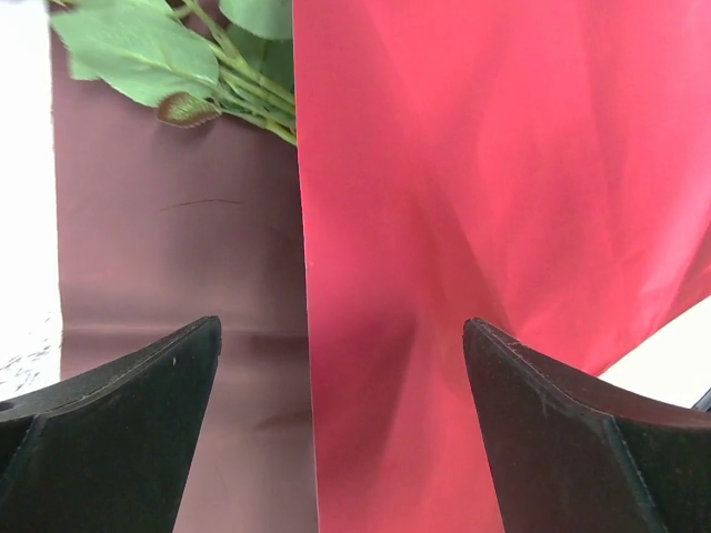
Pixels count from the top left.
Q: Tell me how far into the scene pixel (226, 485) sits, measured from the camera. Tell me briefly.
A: The depth of pixel (226, 485) is 0.262 m.
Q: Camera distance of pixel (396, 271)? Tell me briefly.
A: The estimated depth of pixel (396, 271) from the camera is 0.160 m.
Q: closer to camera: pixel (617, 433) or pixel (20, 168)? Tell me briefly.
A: Checking pixel (617, 433) against pixel (20, 168), the one with less depth is pixel (617, 433).
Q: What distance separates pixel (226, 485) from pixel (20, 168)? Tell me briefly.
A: Pixel (226, 485) and pixel (20, 168) sit about 0.201 m from each other.
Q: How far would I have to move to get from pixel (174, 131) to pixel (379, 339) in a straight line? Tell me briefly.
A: The 3D distance between pixel (174, 131) and pixel (379, 339) comes to 0.125 m.
